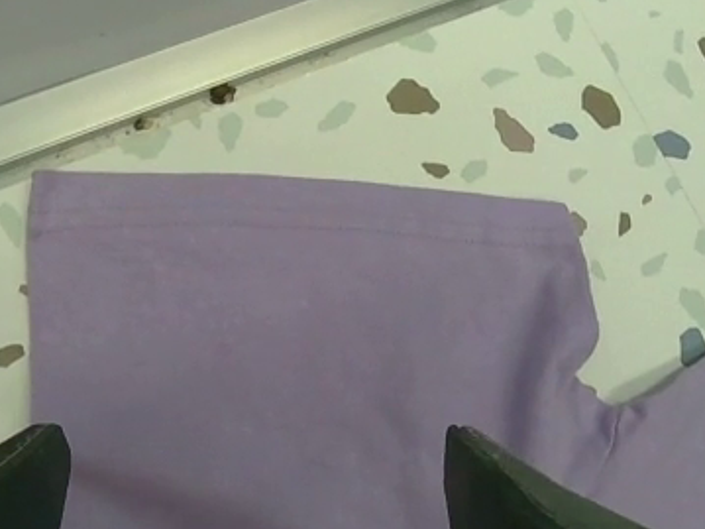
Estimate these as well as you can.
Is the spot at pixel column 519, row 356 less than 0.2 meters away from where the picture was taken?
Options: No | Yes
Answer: No
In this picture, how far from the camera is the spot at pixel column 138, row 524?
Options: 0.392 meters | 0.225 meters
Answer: 0.225 meters
